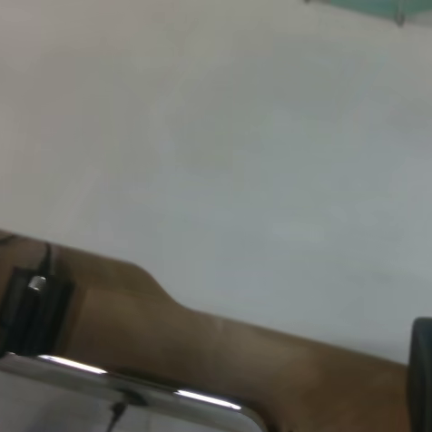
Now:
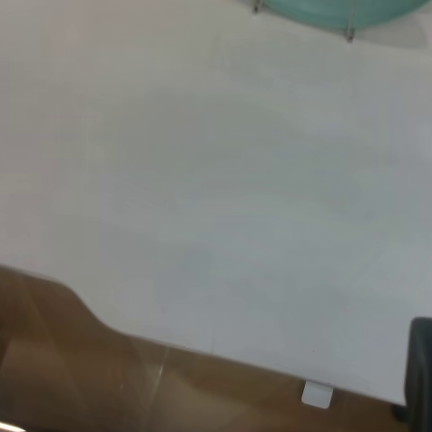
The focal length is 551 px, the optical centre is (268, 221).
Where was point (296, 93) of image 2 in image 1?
[347, 82]
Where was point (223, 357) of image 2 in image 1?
[279, 333]
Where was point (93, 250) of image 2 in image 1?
[163, 236]
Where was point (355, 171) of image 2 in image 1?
[403, 158]
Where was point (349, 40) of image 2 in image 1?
[400, 24]
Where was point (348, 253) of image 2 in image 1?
[395, 239]
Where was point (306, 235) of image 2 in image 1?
[355, 222]
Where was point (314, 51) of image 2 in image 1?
[365, 37]
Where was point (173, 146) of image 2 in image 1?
[231, 138]
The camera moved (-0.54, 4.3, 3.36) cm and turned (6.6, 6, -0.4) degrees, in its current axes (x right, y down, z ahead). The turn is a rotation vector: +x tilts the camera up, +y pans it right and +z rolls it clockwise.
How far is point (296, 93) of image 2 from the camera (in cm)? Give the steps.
Same point in image 1: (347, 82)
Lens distortion: small
With the camera's turn undone = (347, 82) rotated by (-6.6, -6, 0.4) degrees = (288, 149)
Disparity in y = 149 − 93 = 56 px
Pixels from centre = 149 − 221 = -72 px
Depth = (focal length × move down − pixels from centre × move ahead) ÷ disparity = (551 × 4.3 − (-72) × 3.36) ÷ 56 = (2369.3 − (-241.92)) ÷ 56 = 2611.22 ÷ 56 = 46.6 cm
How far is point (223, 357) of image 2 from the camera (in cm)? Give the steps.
Same point in image 1: (279, 333)
Lens distortion: small
With the camera's turn undone = (279, 333) rotated by (-6.6, -6, 0.4) degrees = (220, 401)
Disparity in y = 401 − 357 = 44 px
Pixels from centre = 401 − 221 = 180 px
Depth = (focal length × move down − pixels from centre × move ahead) ÷ disparity = (551 × 4.3 − 180 × 3.36) ÷ 44 = (2369.3 − 604.8) ÷ 44 = 1764.5 ÷ 44 = 40.1 cm
